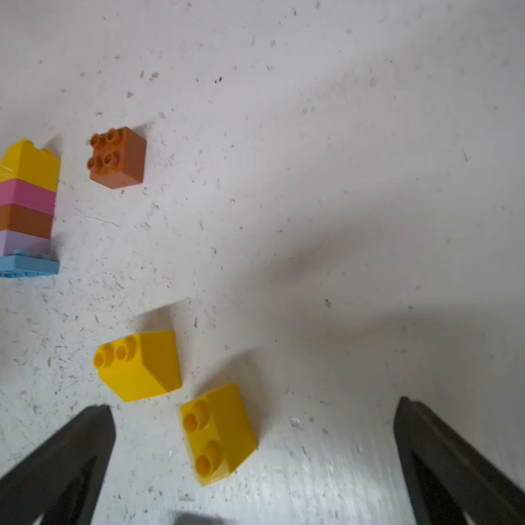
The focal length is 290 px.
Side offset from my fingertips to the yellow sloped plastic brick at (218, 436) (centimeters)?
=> Left 1.4 cm.
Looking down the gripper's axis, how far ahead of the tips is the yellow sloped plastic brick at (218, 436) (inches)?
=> 0.7 in.
